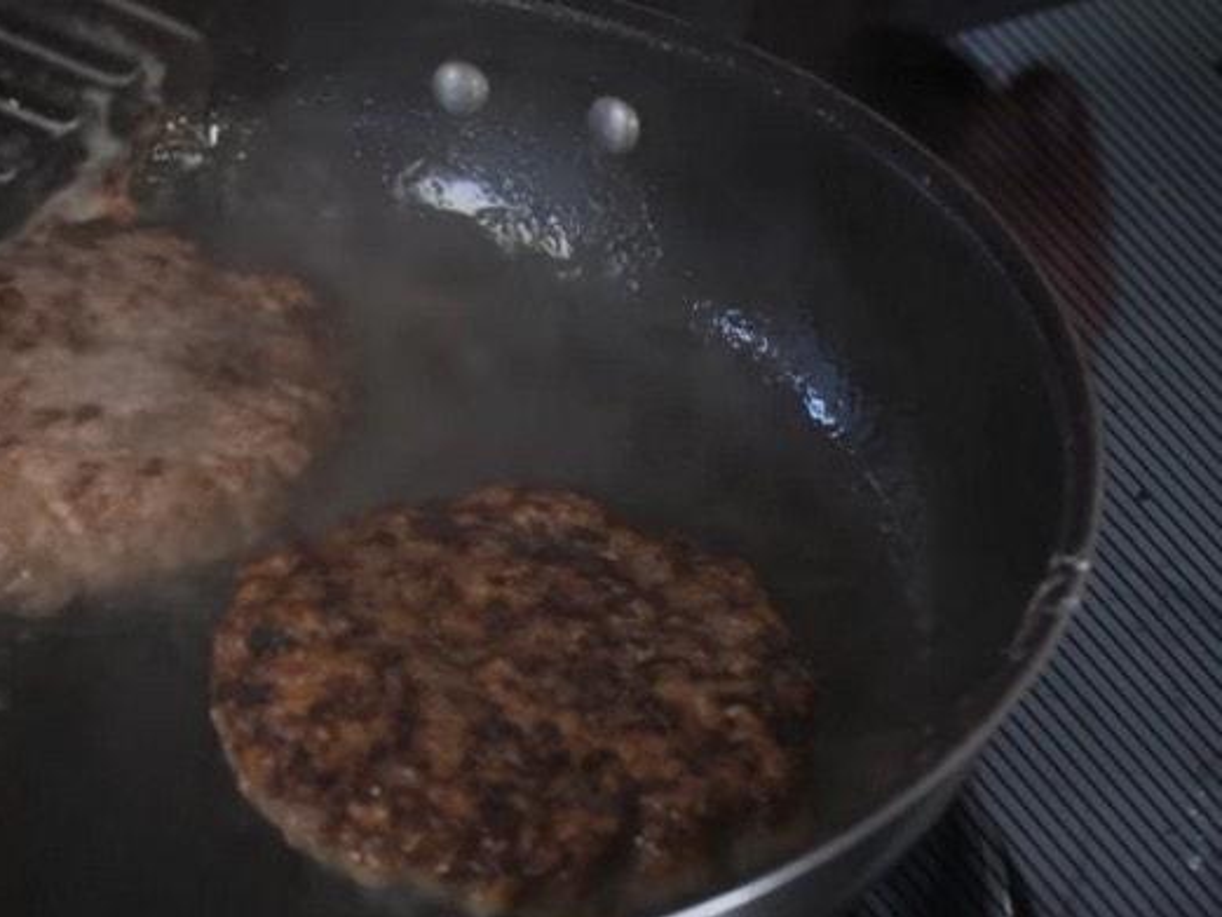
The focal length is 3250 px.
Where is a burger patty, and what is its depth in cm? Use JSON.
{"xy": [507, 700], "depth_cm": 56.4}
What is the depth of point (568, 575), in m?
0.59
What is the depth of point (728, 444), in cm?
63.5
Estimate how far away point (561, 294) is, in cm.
67.0
